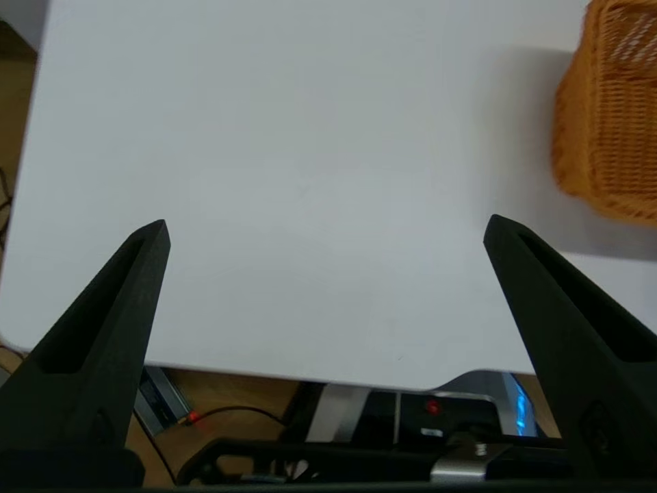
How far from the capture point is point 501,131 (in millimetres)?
460

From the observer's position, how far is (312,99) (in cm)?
43.6

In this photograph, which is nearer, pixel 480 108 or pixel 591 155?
pixel 591 155

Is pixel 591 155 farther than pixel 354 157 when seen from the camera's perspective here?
No

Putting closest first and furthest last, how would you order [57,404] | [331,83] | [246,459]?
[57,404]
[246,459]
[331,83]

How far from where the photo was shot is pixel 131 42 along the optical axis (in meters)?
0.42

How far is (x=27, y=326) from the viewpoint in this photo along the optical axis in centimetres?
37.9

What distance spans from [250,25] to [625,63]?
1.211 ft

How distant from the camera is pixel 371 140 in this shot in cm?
44.0

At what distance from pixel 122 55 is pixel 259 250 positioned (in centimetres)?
23.0

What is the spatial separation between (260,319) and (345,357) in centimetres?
8.7

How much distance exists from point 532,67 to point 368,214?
0.24m

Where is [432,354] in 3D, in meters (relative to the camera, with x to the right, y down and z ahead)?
(0.099, 0.103, 0.426)

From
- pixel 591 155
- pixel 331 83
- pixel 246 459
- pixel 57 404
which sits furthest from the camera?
pixel 331 83

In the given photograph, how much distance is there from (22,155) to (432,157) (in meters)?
0.39

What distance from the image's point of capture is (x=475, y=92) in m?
0.46

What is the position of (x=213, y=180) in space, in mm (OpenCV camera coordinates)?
(-110, -63, 415)

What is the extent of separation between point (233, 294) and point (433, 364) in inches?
7.91

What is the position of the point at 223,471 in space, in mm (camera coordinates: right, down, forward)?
(-99, 212, 406)

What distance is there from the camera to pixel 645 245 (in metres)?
0.47

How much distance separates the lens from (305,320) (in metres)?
0.41

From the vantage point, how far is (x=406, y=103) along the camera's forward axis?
0.45 metres

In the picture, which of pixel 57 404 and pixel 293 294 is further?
pixel 293 294
